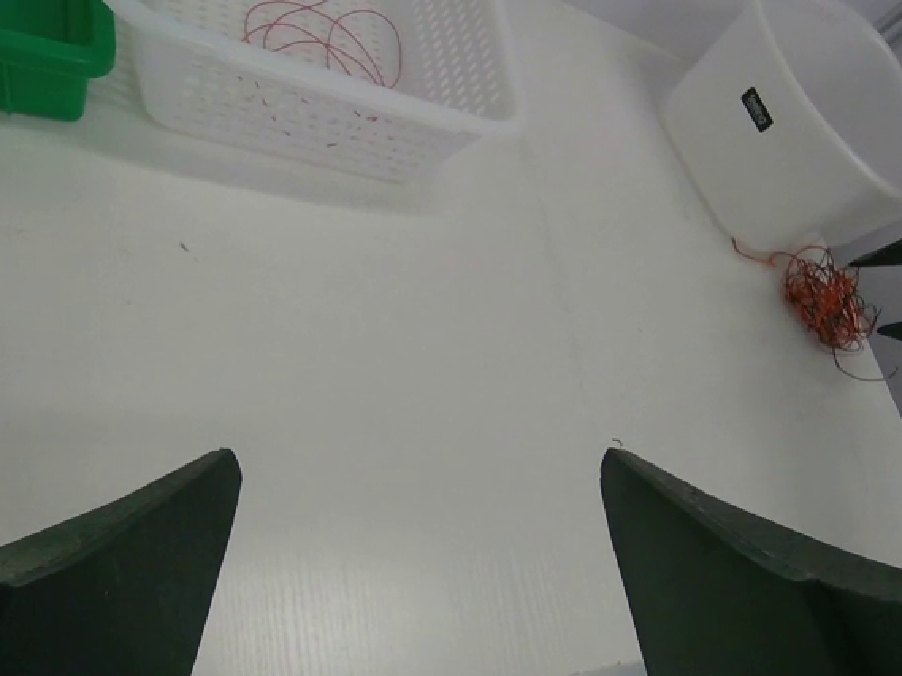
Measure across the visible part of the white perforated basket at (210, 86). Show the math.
True span ≈ 24.0 cm
Edges: (141, 90), (519, 90)
Span in the image = 519 − 141 = 378 px
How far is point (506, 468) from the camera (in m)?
0.423
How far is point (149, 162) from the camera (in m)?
0.391
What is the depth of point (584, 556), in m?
0.425
